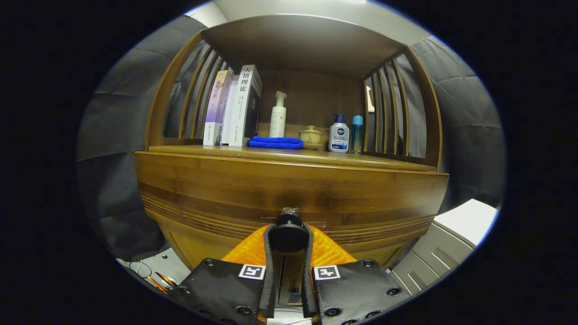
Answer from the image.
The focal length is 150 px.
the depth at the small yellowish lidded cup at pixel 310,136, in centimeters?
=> 41.8 cm
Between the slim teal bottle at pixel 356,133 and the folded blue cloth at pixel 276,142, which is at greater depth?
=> the slim teal bottle
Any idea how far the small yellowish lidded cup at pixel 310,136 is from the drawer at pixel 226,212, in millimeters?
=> 329 mm
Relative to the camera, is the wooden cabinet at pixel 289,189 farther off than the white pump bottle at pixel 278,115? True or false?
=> false
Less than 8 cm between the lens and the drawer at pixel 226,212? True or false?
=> false
